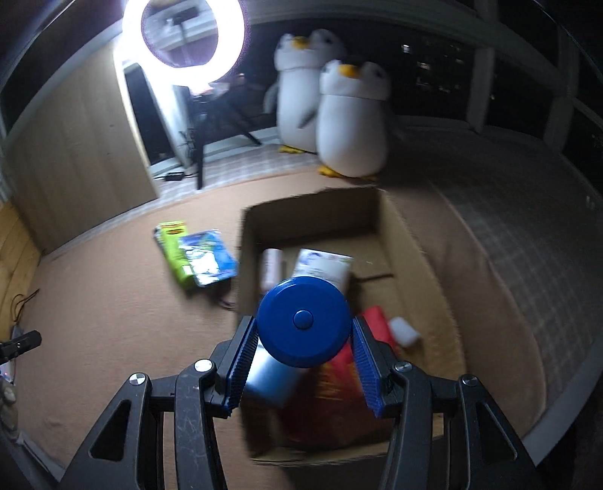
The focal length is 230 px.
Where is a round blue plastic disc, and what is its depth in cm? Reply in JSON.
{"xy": [302, 319], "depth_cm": 10.1}
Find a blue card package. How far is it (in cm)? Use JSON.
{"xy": [212, 264], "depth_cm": 27.2}
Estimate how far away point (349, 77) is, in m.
0.24
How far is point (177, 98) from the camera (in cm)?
36.7
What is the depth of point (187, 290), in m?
0.28
